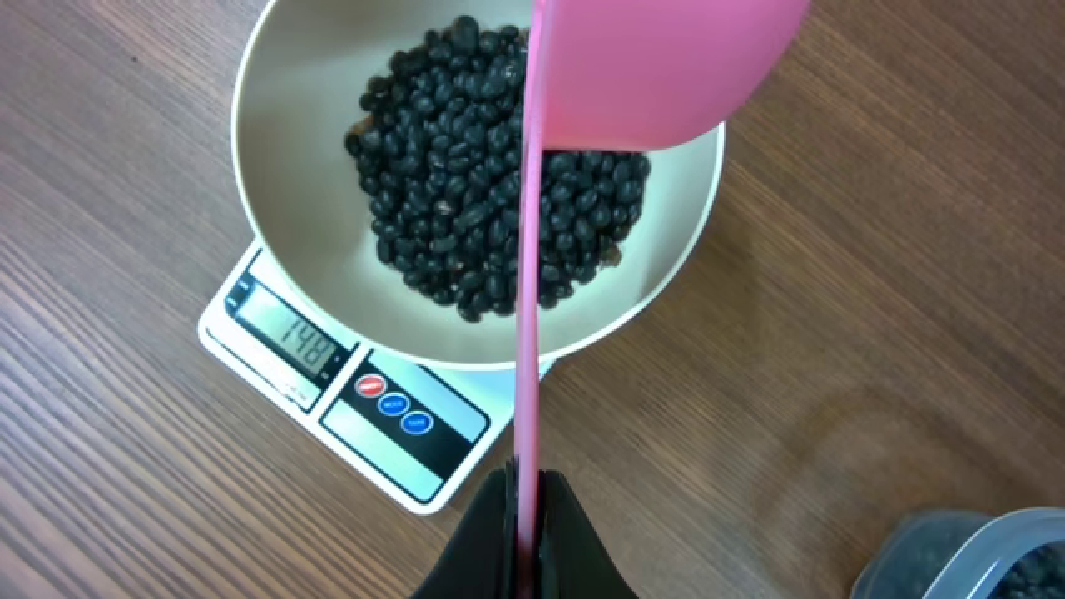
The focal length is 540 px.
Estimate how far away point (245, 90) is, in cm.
18.4
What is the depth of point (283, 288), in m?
0.262
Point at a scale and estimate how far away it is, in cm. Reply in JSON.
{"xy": [408, 418], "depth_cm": 25.9}
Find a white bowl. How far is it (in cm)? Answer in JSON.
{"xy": [323, 44], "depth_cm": 20.9}
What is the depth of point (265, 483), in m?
0.278
